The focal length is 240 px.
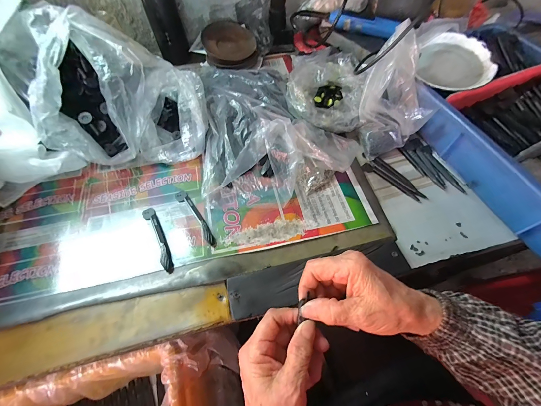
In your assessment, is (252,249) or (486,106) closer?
(252,249)

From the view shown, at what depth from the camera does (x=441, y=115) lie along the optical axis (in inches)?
14.75

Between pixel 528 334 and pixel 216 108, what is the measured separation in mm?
489

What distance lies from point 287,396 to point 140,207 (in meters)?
0.307

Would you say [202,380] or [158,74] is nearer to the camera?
[158,74]

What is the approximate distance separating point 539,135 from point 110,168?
2.314 ft

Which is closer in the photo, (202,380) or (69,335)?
(69,335)

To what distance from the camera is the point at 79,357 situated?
0.266m

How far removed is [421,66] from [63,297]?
649mm

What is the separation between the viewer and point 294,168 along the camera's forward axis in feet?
1.192

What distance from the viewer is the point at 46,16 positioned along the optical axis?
32.6 centimetres

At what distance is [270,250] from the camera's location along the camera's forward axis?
1.073 feet

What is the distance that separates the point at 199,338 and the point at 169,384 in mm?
73

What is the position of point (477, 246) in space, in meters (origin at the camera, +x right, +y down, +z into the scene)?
(0.283, 0.059, 0.331)

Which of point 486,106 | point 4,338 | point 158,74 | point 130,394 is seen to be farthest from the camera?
point 130,394

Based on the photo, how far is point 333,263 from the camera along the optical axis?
0.226 meters

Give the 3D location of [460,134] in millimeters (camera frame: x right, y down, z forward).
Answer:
(280, -101, 358)

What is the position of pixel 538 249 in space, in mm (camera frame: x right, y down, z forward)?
(343, 60, 310)

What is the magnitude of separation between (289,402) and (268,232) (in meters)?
0.189

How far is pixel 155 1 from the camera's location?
47.2cm

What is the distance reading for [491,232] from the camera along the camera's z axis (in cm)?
34.3

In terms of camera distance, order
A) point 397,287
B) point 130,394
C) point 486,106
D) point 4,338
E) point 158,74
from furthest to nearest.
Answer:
point 130,394, point 486,106, point 158,74, point 4,338, point 397,287

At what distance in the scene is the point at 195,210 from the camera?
354 millimetres
